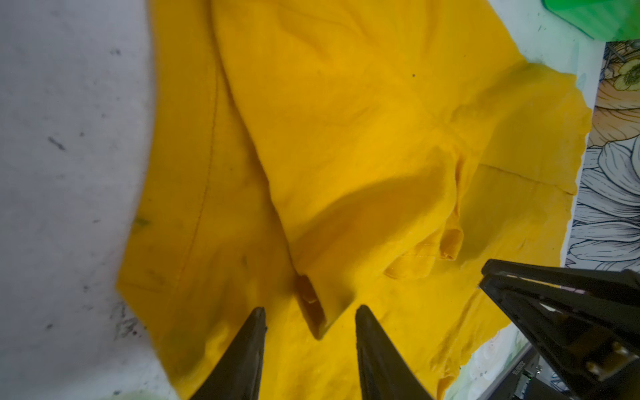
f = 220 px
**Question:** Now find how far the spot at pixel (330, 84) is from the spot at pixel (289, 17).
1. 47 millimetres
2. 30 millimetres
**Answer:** 2. 30 millimetres

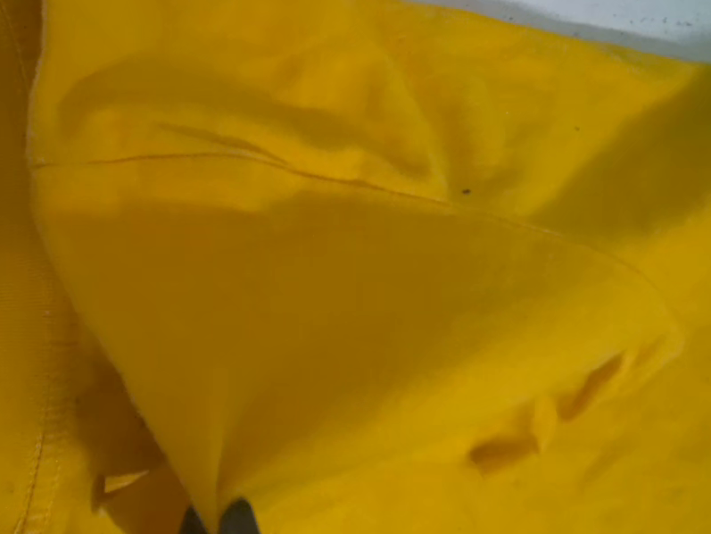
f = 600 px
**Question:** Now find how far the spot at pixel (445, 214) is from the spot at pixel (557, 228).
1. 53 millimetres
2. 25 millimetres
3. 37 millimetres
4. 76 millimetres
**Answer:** 1. 53 millimetres

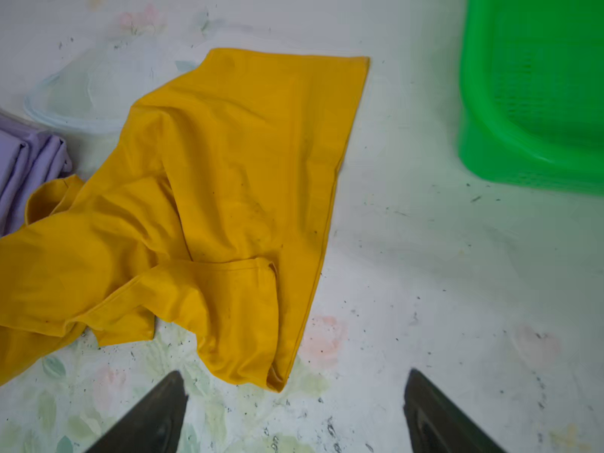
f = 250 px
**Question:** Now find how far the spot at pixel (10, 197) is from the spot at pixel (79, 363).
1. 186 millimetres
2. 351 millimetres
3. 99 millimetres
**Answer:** 1. 186 millimetres

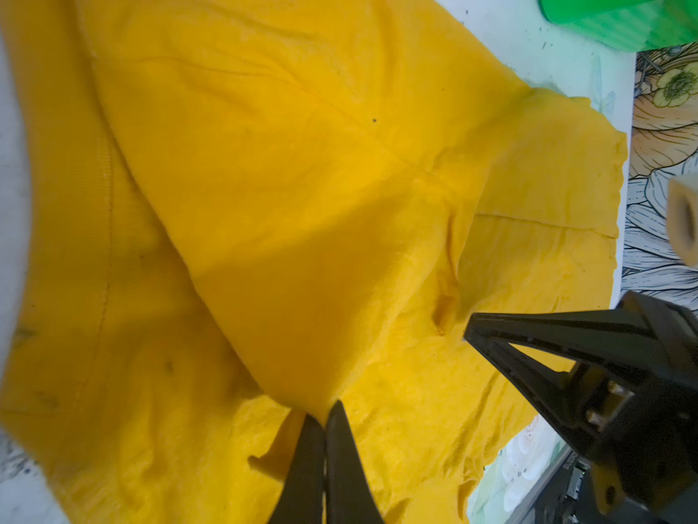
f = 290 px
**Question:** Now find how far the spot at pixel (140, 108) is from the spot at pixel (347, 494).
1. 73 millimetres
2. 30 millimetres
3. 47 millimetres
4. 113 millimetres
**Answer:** 4. 113 millimetres

